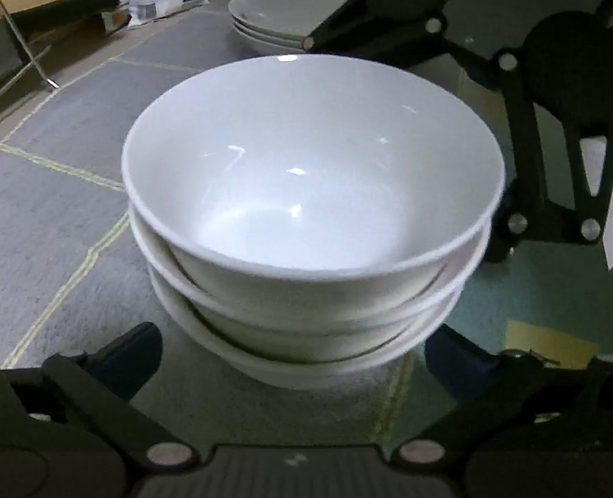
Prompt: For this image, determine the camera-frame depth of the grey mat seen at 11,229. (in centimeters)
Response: 21 cm.

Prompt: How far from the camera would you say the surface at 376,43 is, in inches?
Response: 7 in.

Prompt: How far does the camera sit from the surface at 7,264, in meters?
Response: 0.19 m.

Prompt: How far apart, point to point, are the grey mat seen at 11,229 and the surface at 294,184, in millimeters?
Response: 172 mm.

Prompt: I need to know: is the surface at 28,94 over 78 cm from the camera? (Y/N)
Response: N.

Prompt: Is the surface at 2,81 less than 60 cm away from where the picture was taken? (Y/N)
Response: Y.

